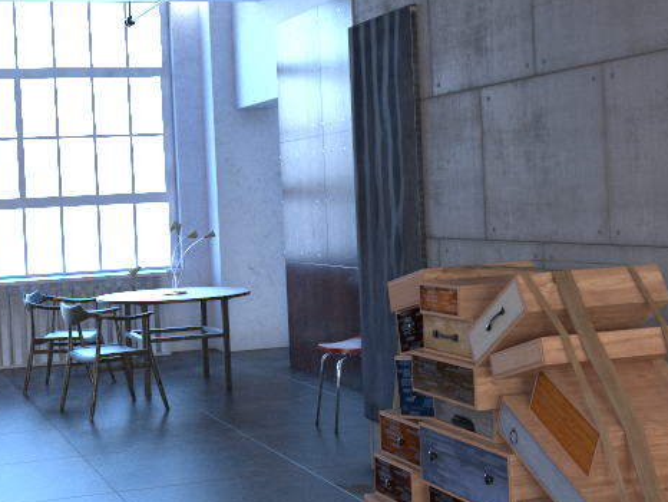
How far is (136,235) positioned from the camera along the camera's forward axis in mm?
13230

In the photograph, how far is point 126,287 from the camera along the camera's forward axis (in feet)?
42.2

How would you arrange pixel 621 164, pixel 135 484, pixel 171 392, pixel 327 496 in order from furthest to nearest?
pixel 171 392 → pixel 135 484 → pixel 327 496 → pixel 621 164

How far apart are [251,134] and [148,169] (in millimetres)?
1163

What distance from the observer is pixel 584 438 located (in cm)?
386

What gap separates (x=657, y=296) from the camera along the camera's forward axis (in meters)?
4.10

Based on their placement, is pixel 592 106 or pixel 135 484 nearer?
pixel 592 106

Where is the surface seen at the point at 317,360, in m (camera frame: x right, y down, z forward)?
(-0.15, 0.95, 11.07)

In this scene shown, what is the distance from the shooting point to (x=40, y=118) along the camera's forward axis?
12.9m

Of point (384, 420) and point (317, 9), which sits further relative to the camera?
point (317, 9)

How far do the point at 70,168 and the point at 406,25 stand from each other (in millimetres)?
7239

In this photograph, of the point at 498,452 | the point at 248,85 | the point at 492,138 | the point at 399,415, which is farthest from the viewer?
the point at 248,85

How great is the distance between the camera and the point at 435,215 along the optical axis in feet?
20.7

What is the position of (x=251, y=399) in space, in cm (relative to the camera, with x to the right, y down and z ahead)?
(-65, 116, 994)

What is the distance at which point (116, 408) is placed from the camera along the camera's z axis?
9783mm

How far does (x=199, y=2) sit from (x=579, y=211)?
8.84m

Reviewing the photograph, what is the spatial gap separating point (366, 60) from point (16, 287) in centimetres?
661

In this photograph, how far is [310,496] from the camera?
21.9 feet

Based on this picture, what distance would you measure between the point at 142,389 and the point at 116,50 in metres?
4.10

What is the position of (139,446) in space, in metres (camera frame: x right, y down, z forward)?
(-1.26, 1.26, 8.20)

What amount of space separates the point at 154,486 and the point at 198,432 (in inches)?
62.7

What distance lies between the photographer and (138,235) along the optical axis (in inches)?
522

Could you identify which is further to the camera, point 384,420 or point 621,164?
point 384,420
